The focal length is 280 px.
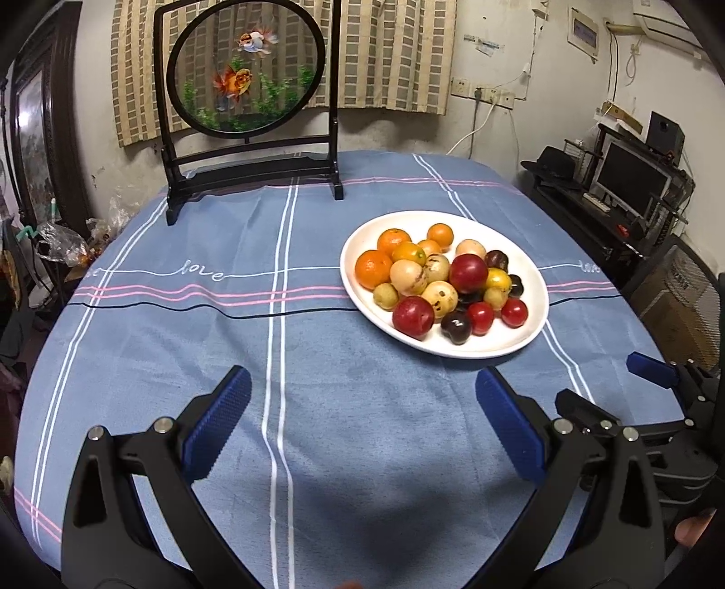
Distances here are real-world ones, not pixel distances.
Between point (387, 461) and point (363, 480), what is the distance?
24mm

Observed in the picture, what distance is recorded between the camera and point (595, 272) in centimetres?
36.3

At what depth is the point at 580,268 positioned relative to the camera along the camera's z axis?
1.175 feet

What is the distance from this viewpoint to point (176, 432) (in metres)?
0.061

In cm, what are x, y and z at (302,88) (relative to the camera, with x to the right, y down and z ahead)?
(-11.0, -36.6, 40.6)

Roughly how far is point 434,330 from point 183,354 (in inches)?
10.11

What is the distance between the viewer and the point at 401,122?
3.376 ft

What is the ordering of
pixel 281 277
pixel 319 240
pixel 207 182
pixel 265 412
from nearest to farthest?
pixel 265 412, pixel 281 277, pixel 319 240, pixel 207 182

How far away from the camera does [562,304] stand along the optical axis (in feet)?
0.992

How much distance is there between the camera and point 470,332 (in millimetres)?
252

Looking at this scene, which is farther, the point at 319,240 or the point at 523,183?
the point at 523,183

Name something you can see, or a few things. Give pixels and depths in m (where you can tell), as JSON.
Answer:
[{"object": "monitor", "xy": [632, 179]}, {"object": "black-framed goldfish screen", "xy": [247, 68], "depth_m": 0.351}, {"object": "white plate", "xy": [508, 349], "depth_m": 0.223}]

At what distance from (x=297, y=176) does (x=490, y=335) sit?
456 millimetres

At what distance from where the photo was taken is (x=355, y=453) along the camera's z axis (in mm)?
187

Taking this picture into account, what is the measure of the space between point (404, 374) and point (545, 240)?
0.363 meters

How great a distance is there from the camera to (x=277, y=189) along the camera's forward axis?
1.710ft

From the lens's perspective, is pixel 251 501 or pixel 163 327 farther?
pixel 163 327

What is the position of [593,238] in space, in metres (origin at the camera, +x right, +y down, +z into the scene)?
(0.862, -0.182, 0.762)
